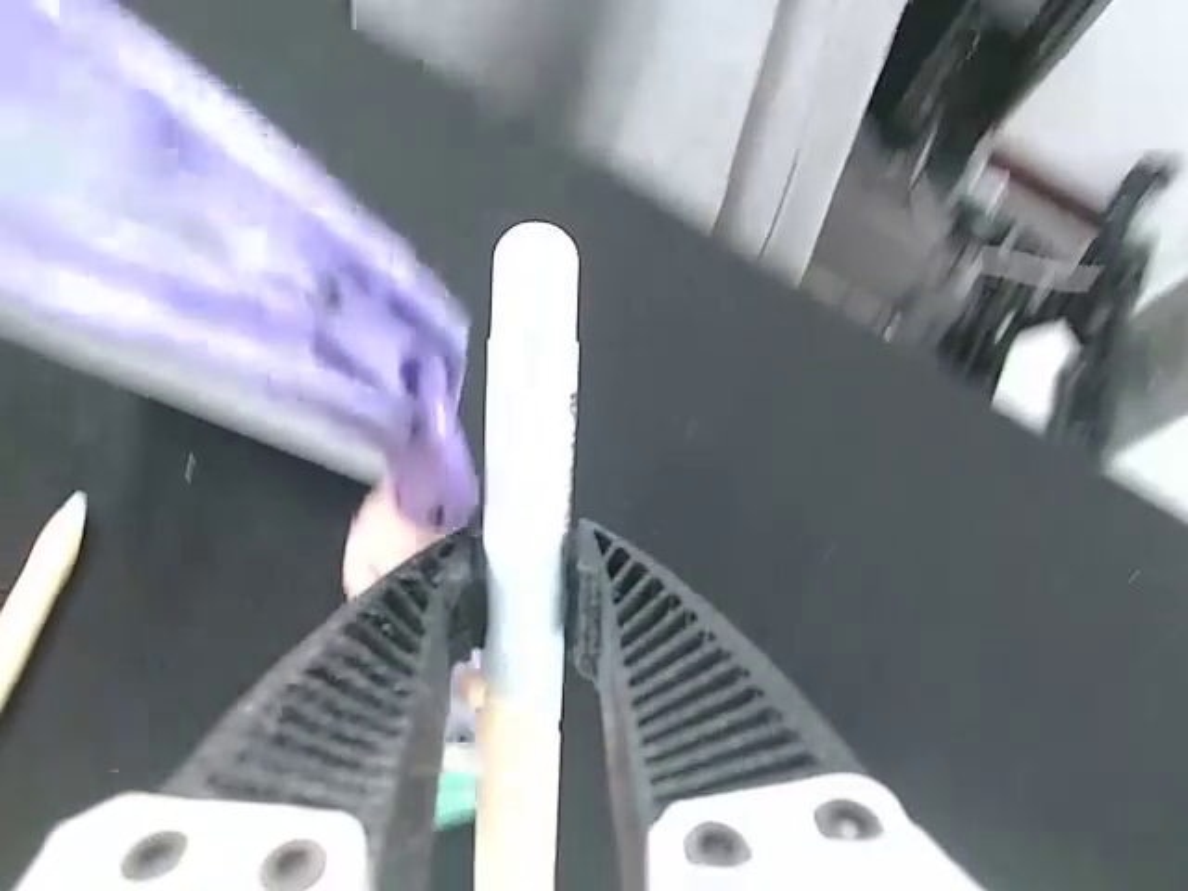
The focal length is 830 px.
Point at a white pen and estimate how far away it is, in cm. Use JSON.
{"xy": [533, 270], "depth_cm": 12.6}
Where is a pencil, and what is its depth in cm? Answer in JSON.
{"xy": [43, 576], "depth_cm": 25.1}
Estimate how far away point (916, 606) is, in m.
0.314
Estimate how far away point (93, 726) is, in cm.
24.3
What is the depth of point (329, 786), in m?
0.084
